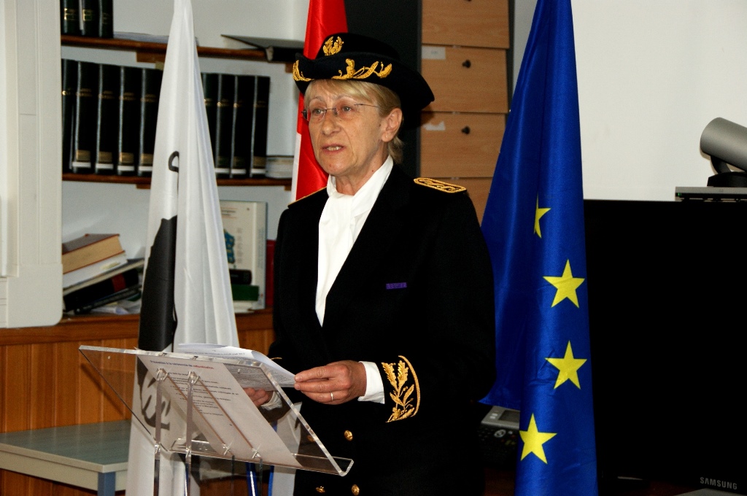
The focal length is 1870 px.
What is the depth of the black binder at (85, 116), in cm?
506.6
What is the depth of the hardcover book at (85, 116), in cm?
506.6
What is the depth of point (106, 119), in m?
5.087
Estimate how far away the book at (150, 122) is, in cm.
522.9
